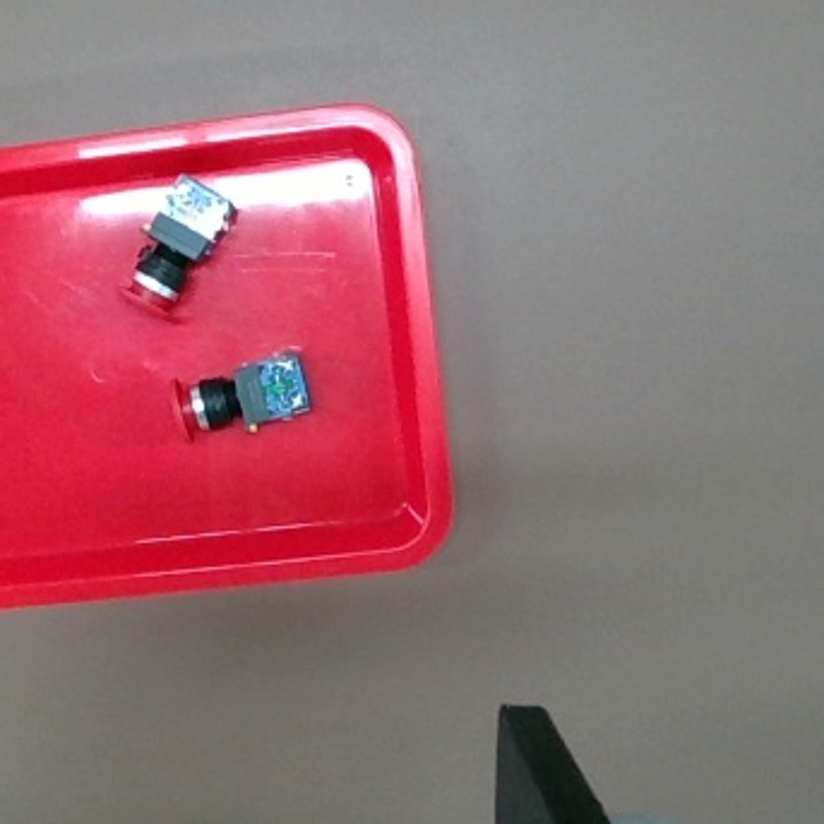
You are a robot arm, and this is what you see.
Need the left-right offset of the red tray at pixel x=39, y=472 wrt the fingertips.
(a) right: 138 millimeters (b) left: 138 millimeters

b

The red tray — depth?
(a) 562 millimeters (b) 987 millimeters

a

